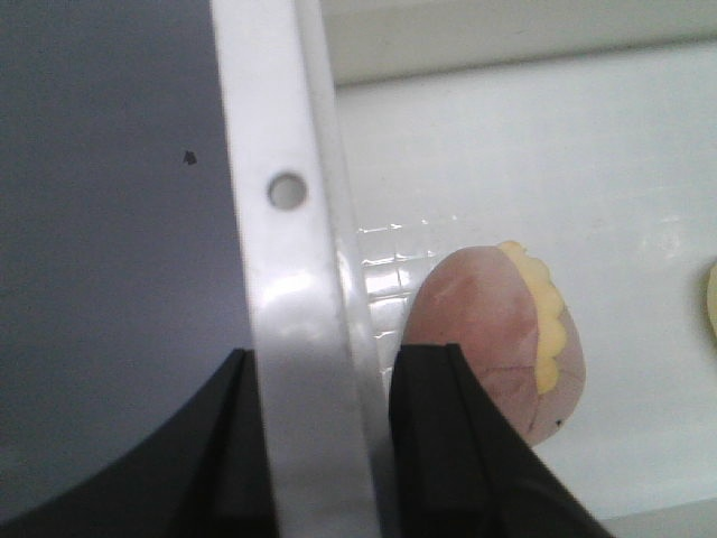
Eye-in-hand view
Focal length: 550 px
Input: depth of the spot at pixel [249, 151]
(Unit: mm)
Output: roughly 87 millimeters
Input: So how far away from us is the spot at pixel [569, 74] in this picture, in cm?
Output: roughly 32.9 centimeters
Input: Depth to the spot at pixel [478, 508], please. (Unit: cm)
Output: roughly 6.7 centimeters
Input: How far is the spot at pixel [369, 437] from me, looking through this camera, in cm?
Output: roughly 8.3 centimeters
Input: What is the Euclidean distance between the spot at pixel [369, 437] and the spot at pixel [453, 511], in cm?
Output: roughly 1.9 centimeters
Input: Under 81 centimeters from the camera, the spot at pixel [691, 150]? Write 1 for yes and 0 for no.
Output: 1
